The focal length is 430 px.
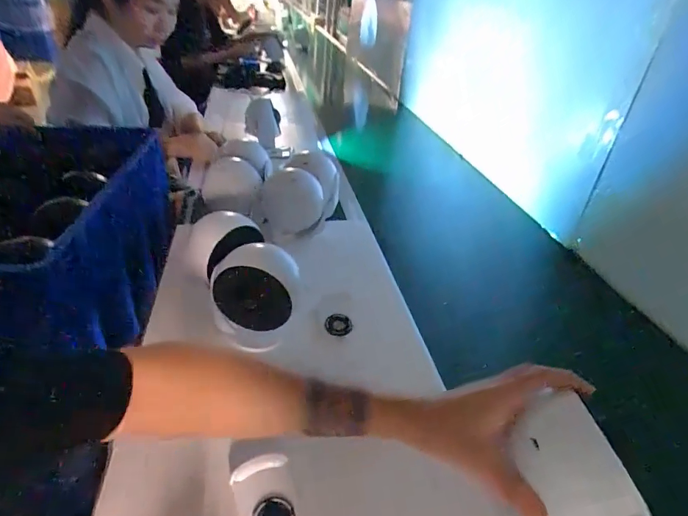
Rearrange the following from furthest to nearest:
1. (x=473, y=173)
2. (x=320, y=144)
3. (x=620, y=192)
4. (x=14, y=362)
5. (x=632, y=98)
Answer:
(x=320, y=144) > (x=473, y=173) > (x=620, y=192) > (x=632, y=98) > (x=14, y=362)

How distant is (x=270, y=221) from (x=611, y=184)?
717 mm

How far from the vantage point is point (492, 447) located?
0.35m

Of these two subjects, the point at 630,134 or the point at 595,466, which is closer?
the point at 595,466

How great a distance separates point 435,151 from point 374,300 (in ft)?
1.93

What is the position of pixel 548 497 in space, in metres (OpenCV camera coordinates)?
(0.156, 0.182, 0.325)

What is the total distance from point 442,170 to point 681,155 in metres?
0.54

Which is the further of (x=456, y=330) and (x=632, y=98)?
(x=456, y=330)

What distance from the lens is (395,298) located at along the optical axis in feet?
2.65

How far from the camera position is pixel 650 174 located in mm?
882

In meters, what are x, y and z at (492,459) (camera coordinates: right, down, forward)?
(0.120, 0.163, 0.347)

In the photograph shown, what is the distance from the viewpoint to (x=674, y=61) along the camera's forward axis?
2.459ft

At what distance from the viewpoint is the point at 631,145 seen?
85.6 cm

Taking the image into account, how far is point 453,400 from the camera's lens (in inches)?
14.50

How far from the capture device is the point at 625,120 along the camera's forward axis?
0.82 metres

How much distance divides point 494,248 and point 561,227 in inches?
10.09

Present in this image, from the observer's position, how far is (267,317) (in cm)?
55.5

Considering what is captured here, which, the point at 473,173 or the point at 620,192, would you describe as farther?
the point at 473,173

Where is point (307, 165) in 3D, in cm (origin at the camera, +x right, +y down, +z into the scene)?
(-7.3, -18.8, 86.4)

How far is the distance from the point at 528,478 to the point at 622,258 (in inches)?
32.17

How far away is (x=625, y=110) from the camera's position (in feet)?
2.67

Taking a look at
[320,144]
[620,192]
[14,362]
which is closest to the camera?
[14,362]

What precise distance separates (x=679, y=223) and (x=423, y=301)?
708 millimetres
